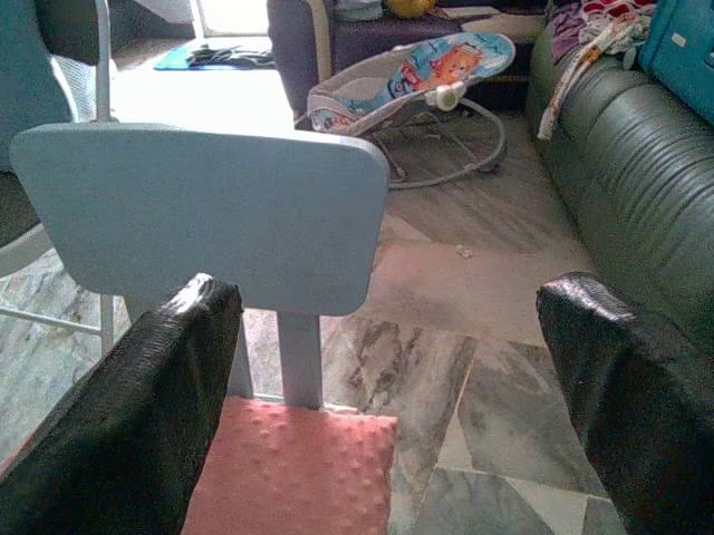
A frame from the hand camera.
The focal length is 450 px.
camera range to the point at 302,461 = 44.0 cm
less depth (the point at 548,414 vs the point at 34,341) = the point at 548,414
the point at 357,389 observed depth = 89.1 cm
